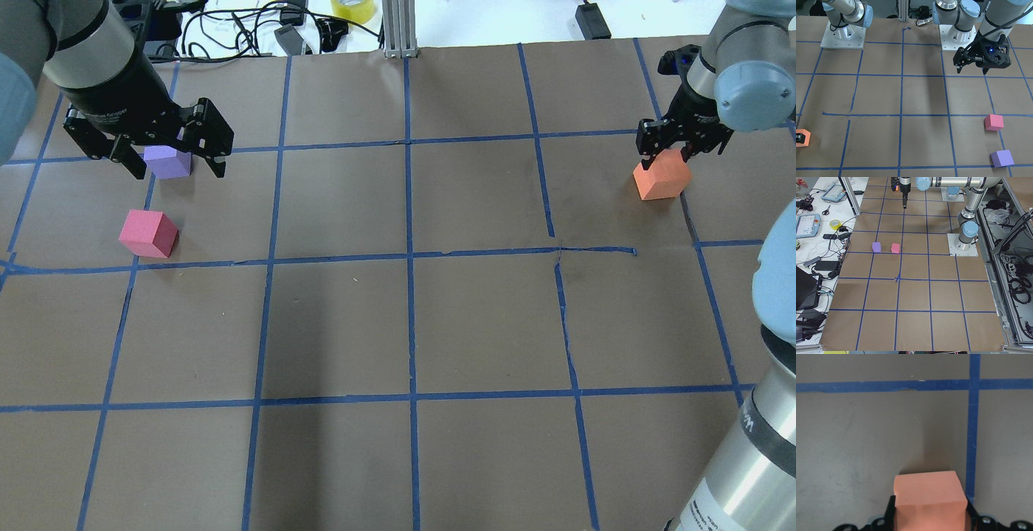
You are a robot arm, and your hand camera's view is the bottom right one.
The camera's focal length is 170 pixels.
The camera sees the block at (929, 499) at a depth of 14cm.
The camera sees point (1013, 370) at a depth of 16cm.
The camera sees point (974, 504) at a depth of 19cm.
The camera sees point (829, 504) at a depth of 20cm.
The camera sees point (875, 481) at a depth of 19cm.
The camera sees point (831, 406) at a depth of 17cm.
